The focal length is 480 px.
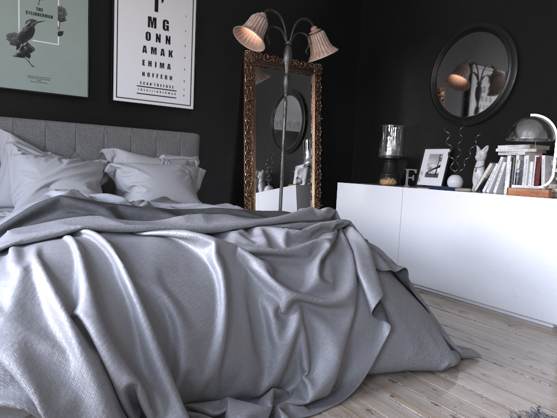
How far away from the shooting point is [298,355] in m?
2.09

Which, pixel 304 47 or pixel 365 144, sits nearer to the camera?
pixel 304 47

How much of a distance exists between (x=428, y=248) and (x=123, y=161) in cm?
272

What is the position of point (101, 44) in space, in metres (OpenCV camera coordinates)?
(-1.54, -1.52, 4.22)

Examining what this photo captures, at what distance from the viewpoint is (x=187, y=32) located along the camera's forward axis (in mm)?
4570

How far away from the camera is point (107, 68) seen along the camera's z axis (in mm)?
4269

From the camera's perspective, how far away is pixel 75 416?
1497mm

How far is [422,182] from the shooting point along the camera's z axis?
487 cm

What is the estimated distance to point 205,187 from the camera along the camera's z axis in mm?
4900

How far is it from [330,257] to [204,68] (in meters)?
3.07

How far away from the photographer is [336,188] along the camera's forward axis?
5.81 metres

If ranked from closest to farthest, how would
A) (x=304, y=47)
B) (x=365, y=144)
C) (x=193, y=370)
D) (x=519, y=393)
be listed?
(x=193, y=370) < (x=519, y=393) < (x=304, y=47) < (x=365, y=144)

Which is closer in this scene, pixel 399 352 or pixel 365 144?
pixel 399 352

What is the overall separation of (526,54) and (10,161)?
165 inches

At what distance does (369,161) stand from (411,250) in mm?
1679

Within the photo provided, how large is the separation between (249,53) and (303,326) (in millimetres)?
3591

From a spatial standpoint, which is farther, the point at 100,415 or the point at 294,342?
the point at 294,342

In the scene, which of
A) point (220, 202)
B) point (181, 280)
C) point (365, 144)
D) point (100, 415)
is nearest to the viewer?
point (100, 415)

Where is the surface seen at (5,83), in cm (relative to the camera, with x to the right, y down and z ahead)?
(-216, -107, 382)

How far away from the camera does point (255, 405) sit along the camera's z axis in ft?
5.96

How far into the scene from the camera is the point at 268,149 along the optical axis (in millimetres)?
5119

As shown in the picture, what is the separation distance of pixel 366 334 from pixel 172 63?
3.32m

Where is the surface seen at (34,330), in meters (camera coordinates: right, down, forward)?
(-0.80, 0.37, 1.58)
